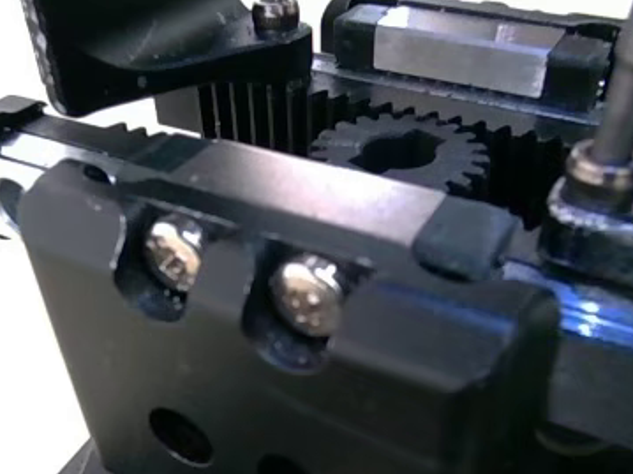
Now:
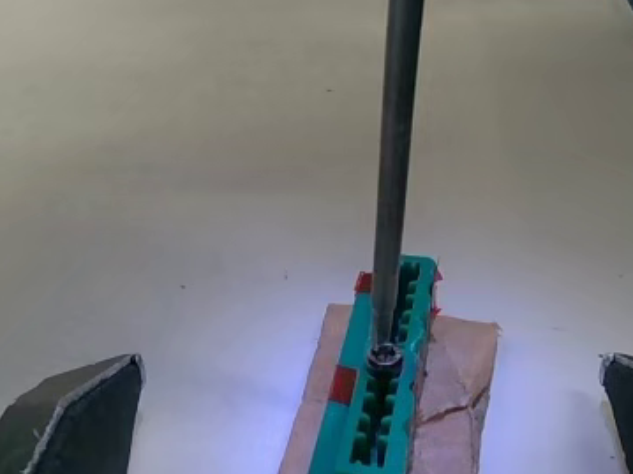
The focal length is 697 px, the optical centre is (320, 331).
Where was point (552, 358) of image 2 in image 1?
out of view
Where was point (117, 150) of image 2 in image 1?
hidden
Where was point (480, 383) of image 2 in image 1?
out of view
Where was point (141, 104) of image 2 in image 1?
hidden
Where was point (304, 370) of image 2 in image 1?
out of view
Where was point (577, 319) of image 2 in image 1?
out of view
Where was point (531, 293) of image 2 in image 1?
out of view
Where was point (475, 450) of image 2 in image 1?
out of view
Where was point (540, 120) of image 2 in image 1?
out of view
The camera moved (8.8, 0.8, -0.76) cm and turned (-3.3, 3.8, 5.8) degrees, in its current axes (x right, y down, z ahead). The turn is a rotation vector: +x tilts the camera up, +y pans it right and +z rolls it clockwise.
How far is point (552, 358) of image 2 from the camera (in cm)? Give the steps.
Same point in image 1: out of view, so can't triangulate
Depth ≈ 11.5 cm
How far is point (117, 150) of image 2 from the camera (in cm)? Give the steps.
Same point in image 1: hidden, so can't triangulate
Depth ≈ 16.9 cm
